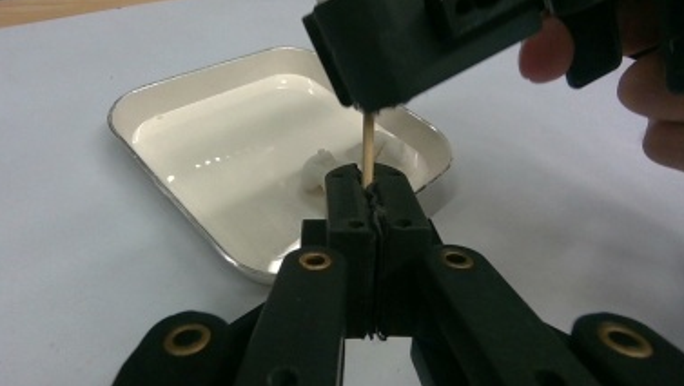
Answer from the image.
Which one is farther, camera-wise: point [75, 0] or point [383, 212]? Answer: point [75, 0]
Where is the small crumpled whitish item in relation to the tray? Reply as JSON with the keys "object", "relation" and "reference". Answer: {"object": "small crumpled whitish item", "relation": "in", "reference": "tray"}
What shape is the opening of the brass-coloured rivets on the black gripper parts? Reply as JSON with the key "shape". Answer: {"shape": "round"}
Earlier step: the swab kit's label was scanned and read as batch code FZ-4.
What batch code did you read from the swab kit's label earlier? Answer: The batch code was FZ-4.
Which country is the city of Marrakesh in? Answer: Morocco
how far away is the tray seen at [166, 86] from the camera in this shot
Use inches. Answer: ~8.9 in
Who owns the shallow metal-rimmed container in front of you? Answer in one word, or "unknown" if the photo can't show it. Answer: Unknown
